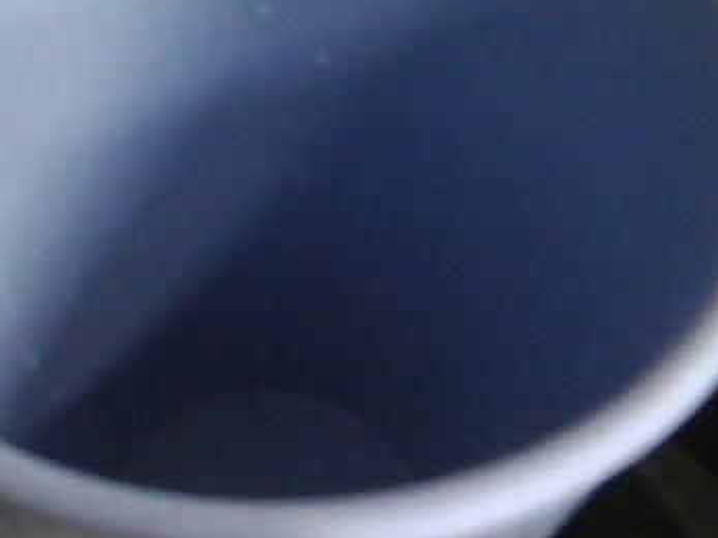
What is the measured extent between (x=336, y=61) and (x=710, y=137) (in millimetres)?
63

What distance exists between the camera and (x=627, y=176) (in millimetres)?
106

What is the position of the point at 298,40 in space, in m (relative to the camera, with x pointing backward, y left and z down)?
(-0.138, 0.008, -0.032)

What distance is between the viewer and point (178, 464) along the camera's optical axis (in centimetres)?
16.6

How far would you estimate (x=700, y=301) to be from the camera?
76mm

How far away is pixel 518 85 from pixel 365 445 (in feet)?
0.233

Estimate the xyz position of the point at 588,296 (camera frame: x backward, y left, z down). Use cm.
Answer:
(-11.5, -2.5, 0.3)

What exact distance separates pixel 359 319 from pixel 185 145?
4.1 cm

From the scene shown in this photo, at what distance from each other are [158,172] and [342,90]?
0.029 m

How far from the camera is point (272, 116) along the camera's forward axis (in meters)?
0.143

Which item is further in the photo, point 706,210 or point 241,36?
point 241,36

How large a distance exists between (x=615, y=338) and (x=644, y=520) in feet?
0.064

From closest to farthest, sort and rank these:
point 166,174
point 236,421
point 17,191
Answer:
point 17,191 < point 166,174 < point 236,421

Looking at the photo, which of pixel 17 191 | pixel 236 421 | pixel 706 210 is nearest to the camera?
pixel 706 210

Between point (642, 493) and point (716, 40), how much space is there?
1.61 inches

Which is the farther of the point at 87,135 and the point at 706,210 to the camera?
the point at 87,135

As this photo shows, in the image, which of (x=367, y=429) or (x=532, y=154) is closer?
(x=532, y=154)

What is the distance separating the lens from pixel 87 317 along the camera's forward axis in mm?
139

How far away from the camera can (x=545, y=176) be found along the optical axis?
0.123 m

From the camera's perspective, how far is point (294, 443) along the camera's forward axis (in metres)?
0.170

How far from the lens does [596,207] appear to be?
11.3cm

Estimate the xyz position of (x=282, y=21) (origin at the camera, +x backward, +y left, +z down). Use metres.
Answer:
(-0.136, 0.010, -0.034)

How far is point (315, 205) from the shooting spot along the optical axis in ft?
0.493
